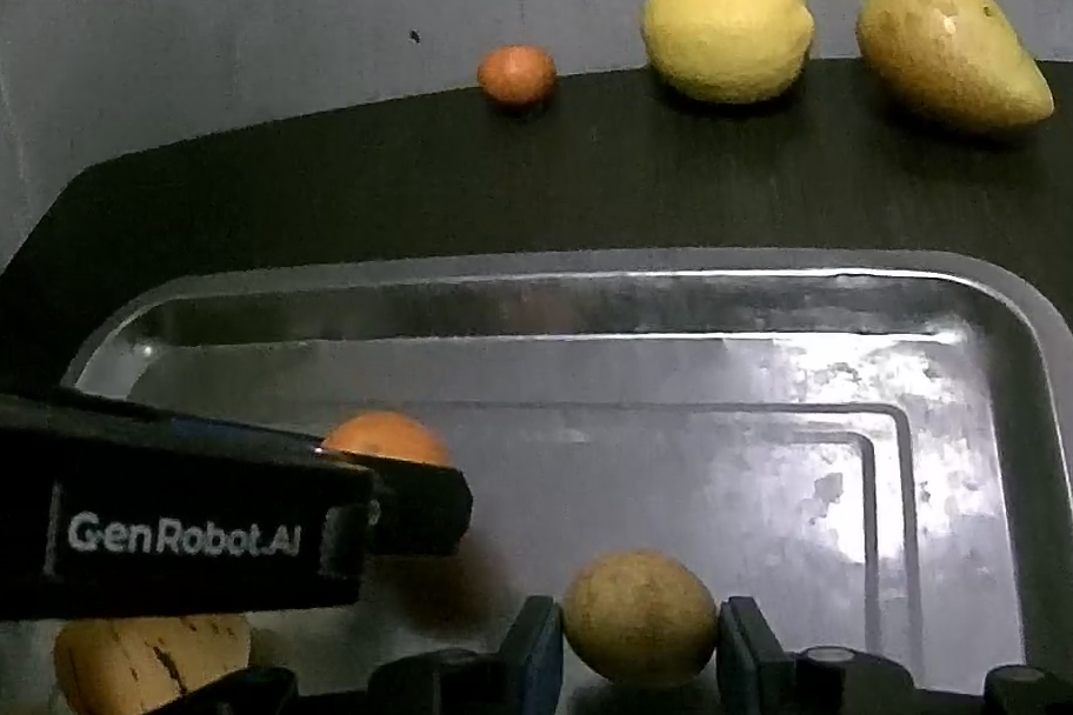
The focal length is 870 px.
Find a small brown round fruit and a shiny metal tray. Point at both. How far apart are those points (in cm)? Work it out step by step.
Small brown round fruit: at (639, 614), depth ~ 12.6 cm
Shiny metal tray: at (867, 445), depth ~ 20.0 cm
Gap across the image ~ 5.9 cm
Depth gap = 20.0 - 12.6 = 7.4 cm
Straight-line distance = sqrt(gap across the image**2 + depth gap**2) = sqrt(5.9**2 + 7.4**2) = 9.5 cm
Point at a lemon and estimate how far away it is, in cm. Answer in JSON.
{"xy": [724, 25], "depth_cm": 25.1}
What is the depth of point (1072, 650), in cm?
15.2
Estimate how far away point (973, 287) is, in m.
0.205
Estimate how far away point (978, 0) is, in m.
0.237
